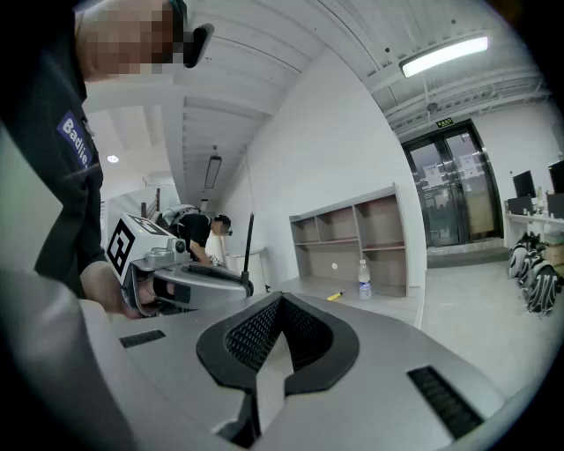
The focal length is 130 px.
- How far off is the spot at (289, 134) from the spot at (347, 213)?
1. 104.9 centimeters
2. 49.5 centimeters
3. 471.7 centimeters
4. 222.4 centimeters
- 1
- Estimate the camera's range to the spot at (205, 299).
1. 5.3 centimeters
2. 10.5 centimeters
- 2
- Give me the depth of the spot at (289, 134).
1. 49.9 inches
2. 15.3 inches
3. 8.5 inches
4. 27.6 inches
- 1
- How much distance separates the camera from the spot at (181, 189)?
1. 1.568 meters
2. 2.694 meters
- 2
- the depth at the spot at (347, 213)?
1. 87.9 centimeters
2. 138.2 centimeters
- 1
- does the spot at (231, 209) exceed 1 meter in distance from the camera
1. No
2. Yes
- 2
